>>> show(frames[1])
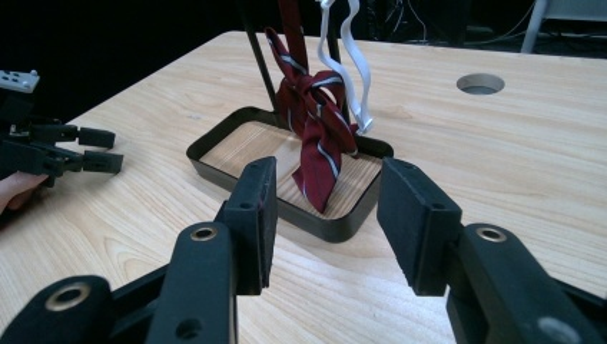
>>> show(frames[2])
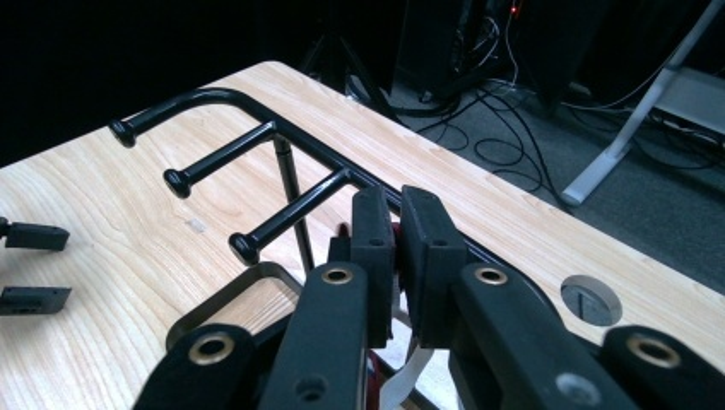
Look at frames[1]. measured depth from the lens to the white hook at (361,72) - 20.7 centimeters
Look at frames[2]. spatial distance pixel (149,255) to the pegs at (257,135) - 25.0 centimeters
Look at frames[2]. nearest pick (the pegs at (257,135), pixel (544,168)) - The pegs at (257,135)
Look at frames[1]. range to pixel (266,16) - 145.6 centimeters
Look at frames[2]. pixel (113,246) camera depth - 34.9 centimeters
